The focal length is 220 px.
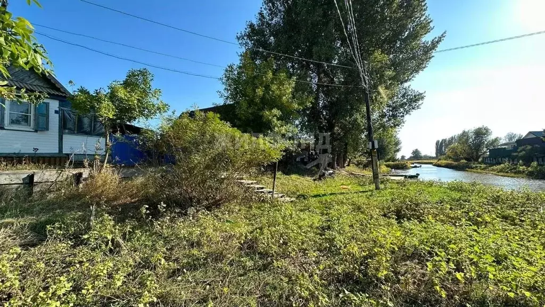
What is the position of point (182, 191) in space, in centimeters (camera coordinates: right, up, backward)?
(-209, -87, -503)

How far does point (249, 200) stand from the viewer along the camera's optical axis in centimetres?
643

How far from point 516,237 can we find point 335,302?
3.02 metres

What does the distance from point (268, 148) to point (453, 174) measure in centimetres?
2743

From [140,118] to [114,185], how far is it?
7.70 ft

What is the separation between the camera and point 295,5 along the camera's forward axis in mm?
12633

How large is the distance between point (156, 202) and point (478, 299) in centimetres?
564

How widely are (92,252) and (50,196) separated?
10.6 feet

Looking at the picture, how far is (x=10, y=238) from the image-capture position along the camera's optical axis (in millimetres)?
3076

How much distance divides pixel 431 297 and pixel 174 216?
4.38 meters

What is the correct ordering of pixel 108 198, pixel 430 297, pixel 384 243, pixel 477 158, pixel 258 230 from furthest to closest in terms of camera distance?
pixel 477 158 → pixel 108 198 → pixel 258 230 → pixel 384 243 → pixel 430 297

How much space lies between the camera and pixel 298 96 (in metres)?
11.4

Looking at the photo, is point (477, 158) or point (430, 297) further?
point (477, 158)

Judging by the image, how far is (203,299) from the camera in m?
2.26

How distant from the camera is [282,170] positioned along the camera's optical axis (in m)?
12.6

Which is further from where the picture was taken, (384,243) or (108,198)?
(108,198)

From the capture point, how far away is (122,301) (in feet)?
6.98

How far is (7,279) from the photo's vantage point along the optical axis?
2250 millimetres

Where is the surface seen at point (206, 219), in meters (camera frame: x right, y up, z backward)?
(-1.28, -1.28, -4.24)

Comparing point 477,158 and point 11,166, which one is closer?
point 11,166

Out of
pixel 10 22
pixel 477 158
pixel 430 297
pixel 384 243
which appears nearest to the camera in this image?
pixel 10 22

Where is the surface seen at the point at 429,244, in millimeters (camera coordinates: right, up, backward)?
(2078, -1210, -2875)

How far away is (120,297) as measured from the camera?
7.25 ft
